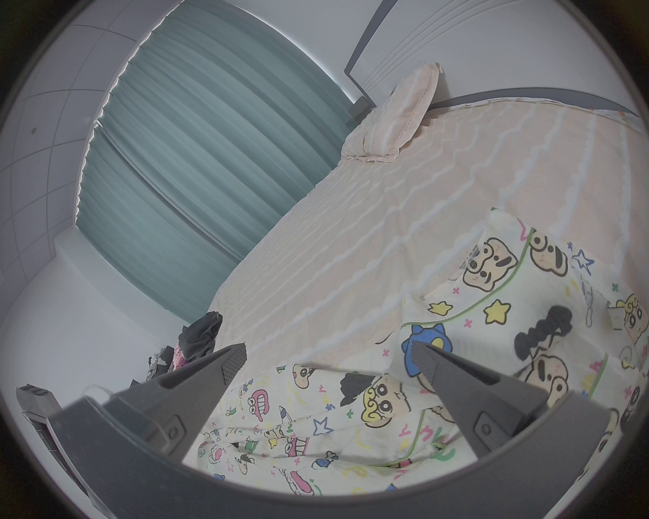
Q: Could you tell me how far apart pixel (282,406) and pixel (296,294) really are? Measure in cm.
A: 21.8
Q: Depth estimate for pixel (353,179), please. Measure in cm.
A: 60.1
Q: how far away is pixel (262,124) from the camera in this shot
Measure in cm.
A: 112.0
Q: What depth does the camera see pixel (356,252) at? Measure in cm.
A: 31.2
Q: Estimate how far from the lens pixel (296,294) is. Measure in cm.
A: 37.0
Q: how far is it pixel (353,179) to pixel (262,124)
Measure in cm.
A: 110.0
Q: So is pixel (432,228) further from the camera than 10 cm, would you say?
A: Yes.
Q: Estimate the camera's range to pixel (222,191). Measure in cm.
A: 133.4
